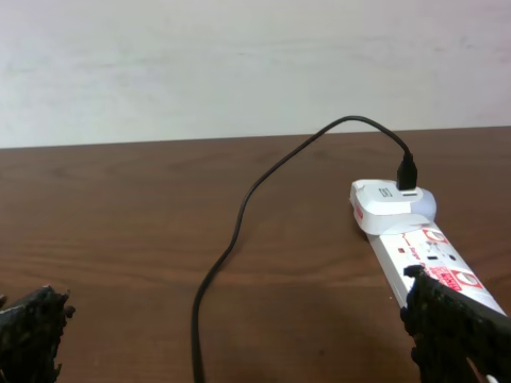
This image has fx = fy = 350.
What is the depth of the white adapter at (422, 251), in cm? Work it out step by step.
Real span ≈ 6.5 cm
Endpoints: (386, 274), (446, 237)
Span in the image = √((446 - 386)² + (274 - 237)²) = 70 px
Distance from the camera = focal length · real span / span in the image = 350 · 6.5 / 70 = 32.5 cm
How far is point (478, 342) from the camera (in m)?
0.069
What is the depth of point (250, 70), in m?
0.555
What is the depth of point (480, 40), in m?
0.510
